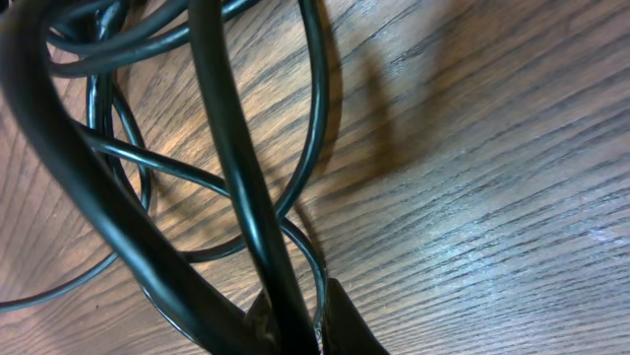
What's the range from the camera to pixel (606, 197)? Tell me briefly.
Around 3.3 inches.
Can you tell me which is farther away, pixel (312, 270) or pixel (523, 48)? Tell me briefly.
My answer is pixel (312, 270).
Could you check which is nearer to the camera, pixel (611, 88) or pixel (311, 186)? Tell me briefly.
Pixel (611, 88) is the nearer one.
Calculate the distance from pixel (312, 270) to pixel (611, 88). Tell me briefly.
Just about 4.1 inches.
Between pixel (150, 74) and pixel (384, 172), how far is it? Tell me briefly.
Roughly 3.5 inches.
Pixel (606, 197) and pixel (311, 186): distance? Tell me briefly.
Just about 3.3 inches.
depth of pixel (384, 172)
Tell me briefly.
Pixel (384, 172) sits about 4.0 inches away.
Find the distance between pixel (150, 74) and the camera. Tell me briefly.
Approximately 4.5 inches.
